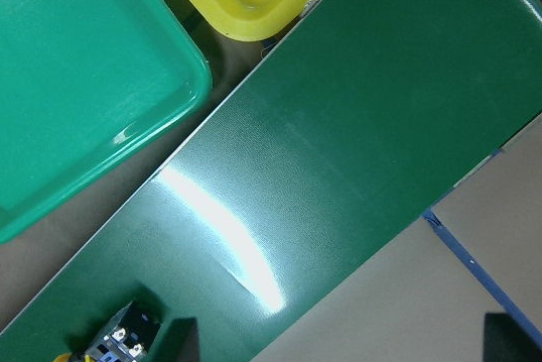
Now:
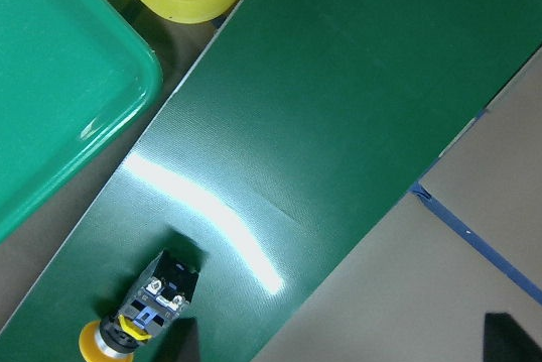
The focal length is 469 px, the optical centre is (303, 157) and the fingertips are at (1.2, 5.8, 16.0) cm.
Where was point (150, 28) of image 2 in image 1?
[206, 40]
